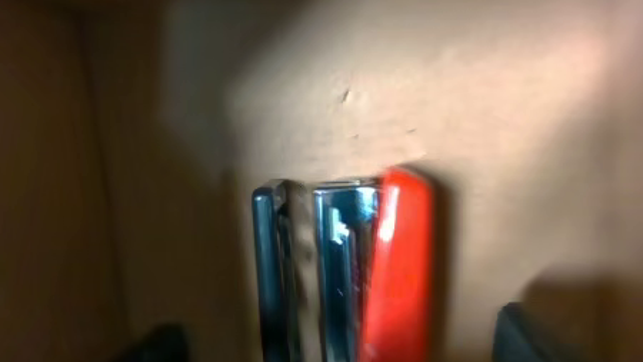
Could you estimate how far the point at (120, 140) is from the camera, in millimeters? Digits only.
123
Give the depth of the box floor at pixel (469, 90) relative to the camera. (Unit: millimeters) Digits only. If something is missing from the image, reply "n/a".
115
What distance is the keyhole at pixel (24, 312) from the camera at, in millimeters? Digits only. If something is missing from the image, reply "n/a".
n/a
